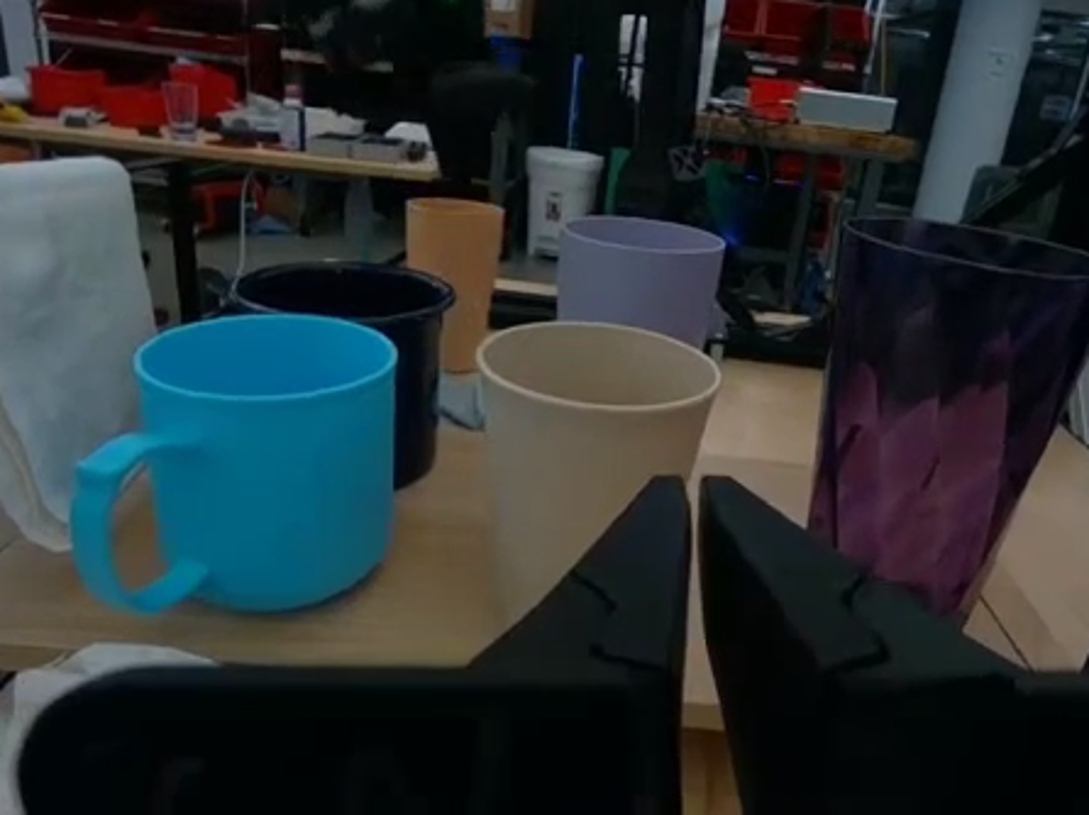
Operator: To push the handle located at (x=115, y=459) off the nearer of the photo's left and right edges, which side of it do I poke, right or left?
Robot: Right
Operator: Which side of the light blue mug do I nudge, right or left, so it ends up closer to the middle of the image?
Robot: Left
